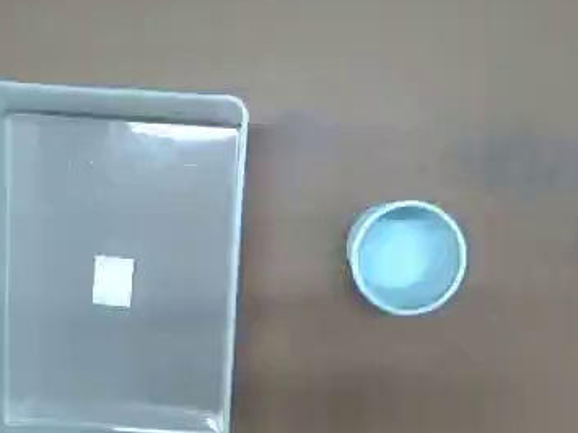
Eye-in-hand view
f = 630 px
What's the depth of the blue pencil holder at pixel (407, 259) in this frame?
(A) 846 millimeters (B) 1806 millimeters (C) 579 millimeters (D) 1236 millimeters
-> C
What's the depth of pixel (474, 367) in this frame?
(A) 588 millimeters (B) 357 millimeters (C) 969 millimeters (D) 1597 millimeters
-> A
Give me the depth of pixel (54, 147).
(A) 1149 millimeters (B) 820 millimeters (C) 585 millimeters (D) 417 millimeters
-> C
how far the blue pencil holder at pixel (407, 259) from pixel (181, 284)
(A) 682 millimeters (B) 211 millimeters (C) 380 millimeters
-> B
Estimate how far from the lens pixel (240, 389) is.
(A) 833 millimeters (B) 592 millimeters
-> B
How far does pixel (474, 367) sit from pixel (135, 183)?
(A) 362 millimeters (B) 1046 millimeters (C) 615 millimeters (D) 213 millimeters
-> A
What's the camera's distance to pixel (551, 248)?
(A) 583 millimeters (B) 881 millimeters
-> A
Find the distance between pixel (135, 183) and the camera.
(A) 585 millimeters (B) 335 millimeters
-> A
